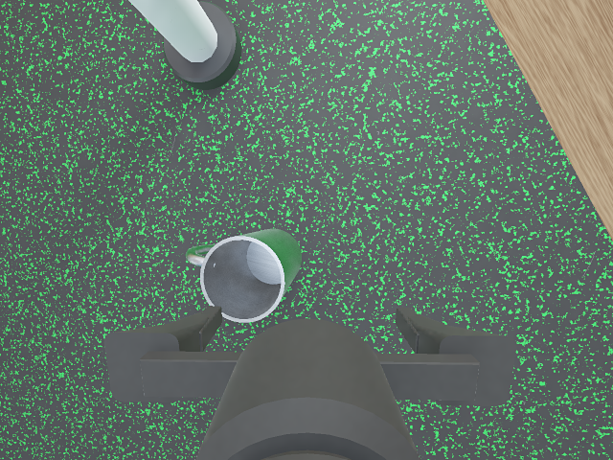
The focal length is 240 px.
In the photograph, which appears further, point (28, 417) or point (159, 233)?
point (28, 417)

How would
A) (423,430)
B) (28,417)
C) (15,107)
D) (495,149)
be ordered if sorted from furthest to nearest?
(28,417), (15,107), (423,430), (495,149)

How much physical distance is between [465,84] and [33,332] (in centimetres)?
66.0

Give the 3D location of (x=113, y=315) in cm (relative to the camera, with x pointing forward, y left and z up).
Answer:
(33.1, 26.9, -11.9)

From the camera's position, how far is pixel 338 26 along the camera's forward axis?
273mm

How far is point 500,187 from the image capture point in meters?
0.27

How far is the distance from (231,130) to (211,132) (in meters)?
0.03

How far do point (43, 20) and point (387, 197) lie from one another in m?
0.51

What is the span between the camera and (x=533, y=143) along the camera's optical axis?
0.26 meters

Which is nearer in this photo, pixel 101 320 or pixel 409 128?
pixel 409 128

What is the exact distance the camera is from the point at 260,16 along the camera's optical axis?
0.28m

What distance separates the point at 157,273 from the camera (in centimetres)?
31.9

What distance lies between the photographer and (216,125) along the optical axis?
11.69 inches

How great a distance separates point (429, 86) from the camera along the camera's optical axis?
26.7 centimetres

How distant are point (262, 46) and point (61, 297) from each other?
17.18 inches

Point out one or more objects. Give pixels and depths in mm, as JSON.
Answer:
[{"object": "mug", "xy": [247, 272], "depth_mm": 290}]

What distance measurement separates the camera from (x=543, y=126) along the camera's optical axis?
0.26 m

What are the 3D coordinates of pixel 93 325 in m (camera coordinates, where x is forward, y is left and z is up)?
(0.335, 0.301, -0.135)
